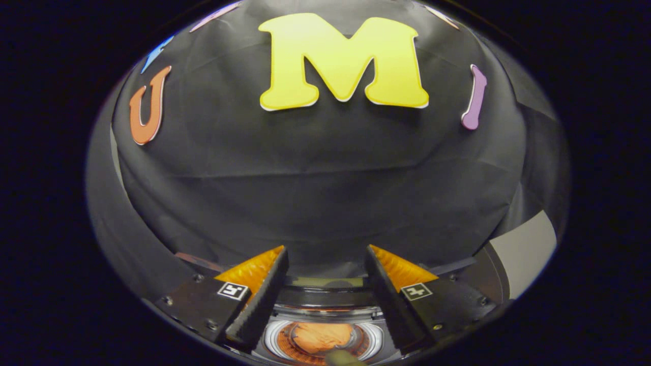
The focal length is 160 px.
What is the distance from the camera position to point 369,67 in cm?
24.6

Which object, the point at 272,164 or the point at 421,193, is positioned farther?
the point at 421,193

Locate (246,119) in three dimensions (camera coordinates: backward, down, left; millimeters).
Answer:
(-302, -166, 185)

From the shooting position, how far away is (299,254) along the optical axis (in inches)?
23.29

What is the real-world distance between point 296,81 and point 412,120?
27.9 centimetres

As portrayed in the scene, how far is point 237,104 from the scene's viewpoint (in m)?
0.280

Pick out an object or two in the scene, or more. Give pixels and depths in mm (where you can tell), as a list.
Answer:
- small washing machine (325, 305)
- black cloth wall (315, 193): 426 mm

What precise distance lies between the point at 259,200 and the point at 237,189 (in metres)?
0.074

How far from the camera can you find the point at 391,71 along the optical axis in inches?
9.78

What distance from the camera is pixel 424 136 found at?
13.88 inches

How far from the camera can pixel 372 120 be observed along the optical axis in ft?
1.067

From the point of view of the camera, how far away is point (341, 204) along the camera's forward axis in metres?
0.454

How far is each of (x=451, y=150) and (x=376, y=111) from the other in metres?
0.278

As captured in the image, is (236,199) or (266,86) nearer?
(266,86)

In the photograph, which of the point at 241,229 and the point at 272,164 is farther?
the point at 241,229

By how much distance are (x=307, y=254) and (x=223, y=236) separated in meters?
0.356

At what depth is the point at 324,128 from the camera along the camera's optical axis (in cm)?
33.1

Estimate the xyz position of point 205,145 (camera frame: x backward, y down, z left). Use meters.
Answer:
(-0.321, -0.116, 0.326)
